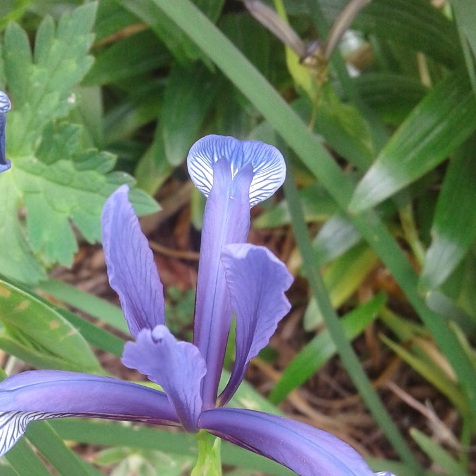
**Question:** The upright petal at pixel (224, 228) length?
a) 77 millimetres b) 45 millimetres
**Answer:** b

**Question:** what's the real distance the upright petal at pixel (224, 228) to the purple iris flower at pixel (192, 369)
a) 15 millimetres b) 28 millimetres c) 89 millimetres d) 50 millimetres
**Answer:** b

